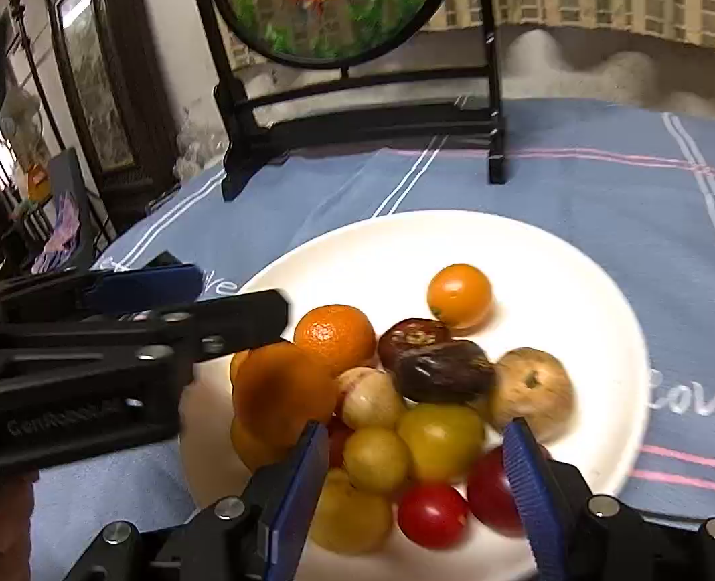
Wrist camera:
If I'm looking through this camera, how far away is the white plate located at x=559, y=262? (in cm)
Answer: Close to 23.0 centimetres.
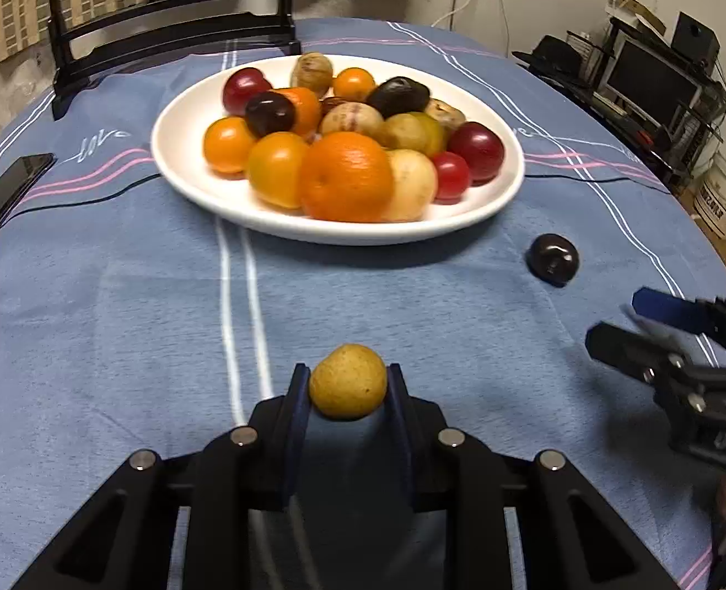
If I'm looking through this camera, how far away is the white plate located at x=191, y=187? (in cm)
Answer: Close to 13.6 centimetres.
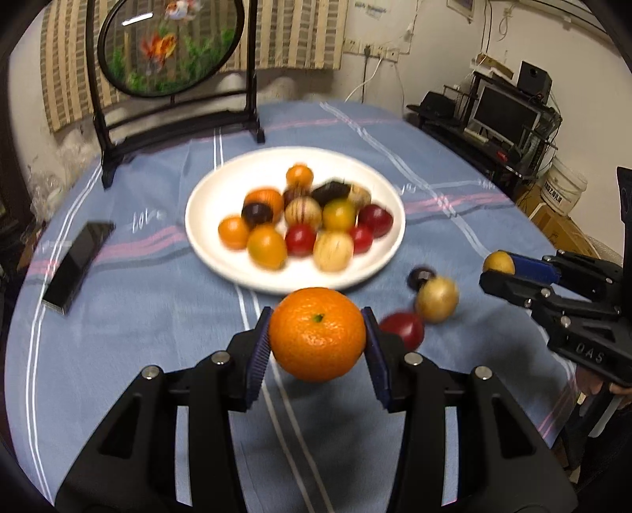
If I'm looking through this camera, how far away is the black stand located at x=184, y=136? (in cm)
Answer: Close to 42.5 centimetres.
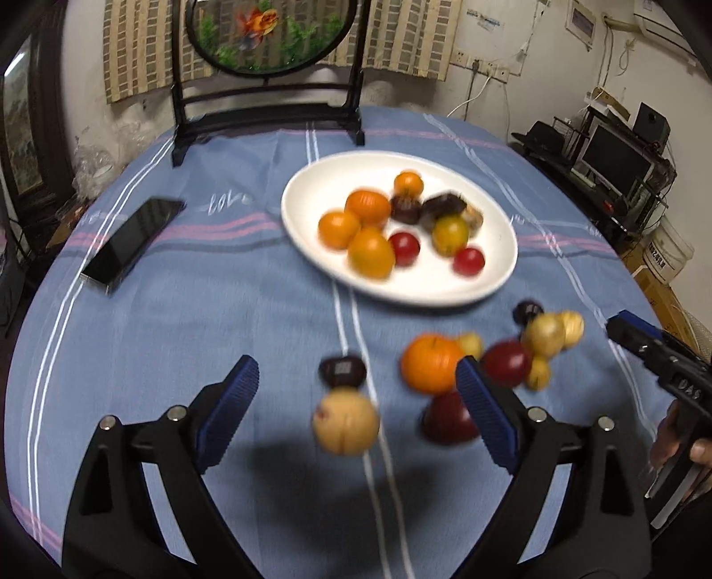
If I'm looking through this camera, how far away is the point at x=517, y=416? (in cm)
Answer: Close to 6.8 centimetres.
